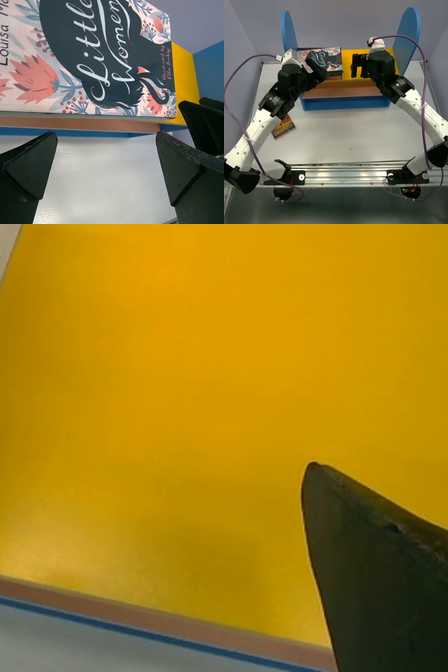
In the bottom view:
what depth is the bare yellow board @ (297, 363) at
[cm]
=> 24.1 cm
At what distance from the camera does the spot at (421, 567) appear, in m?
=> 0.093 m
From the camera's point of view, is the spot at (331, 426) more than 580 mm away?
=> No
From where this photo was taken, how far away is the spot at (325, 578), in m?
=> 0.139 m
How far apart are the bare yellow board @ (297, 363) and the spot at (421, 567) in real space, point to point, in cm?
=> 15.6 cm
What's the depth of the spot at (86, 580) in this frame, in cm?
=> 21.2 cm
